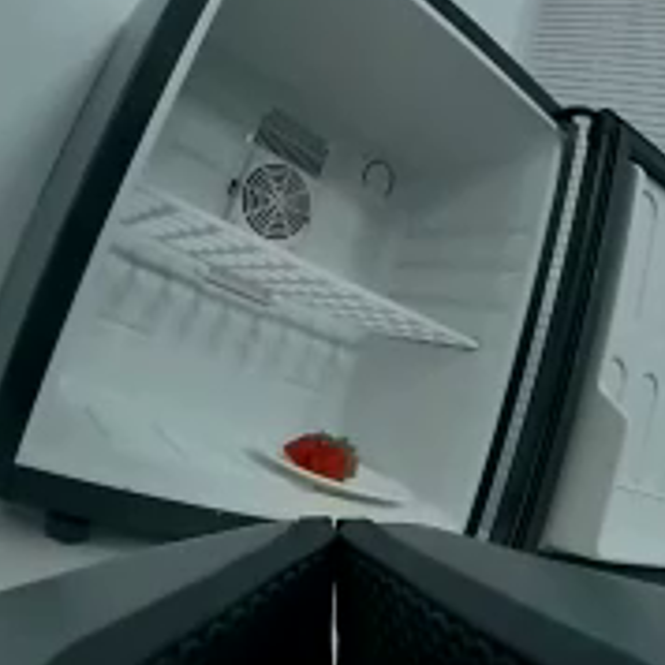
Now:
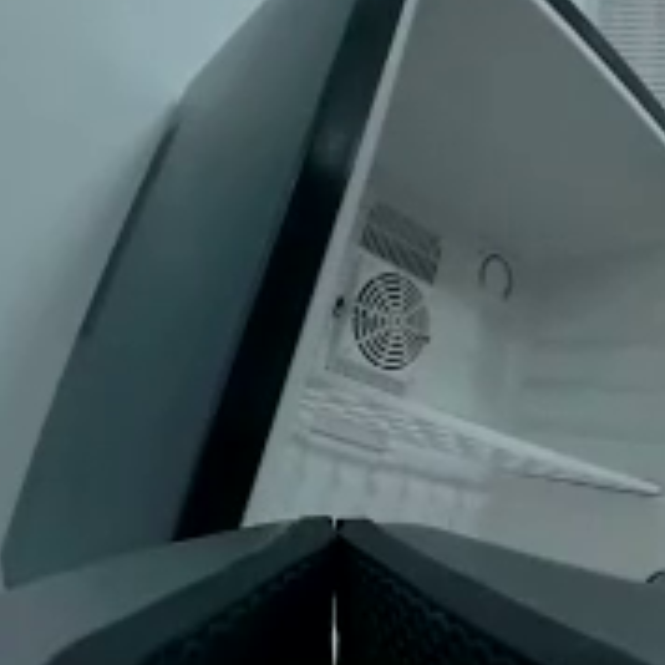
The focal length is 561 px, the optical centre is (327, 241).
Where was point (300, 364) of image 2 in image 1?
[132, 172]
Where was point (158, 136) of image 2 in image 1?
[106, 50]
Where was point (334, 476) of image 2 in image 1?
[223, 317]
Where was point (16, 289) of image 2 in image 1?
out of view
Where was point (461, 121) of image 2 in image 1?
[328, 44]
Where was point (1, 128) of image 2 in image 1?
out of view
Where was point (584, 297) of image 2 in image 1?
[447, 196]
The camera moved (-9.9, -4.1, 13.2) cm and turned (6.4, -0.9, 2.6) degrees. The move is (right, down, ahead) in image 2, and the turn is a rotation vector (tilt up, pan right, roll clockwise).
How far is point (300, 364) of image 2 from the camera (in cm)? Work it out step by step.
Same point in image 1: (132, 172)
Lens distortion: small
Without the rotation = (132, 172) rotated by (-6.4, 0.9, -2.6) degrees = (142, 244)
Shift in x = 142 - 300 = -158 px
Pixels from centre = 142 - 327 = -185 px
Depth = (focal length * move right - pixels from centre * move ahead) / shift = (561 * (-9.9) - (-185) * 13.2) / (-158) = (-5553.9 - (-2442)) / (-158) = -3111.9 / (-158) = 19.7 cm
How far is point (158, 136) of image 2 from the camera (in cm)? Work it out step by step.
Same point in image 1: (106, 50)
Lens distortion: too large to triangulate
Depth ≈ 51.9 cm
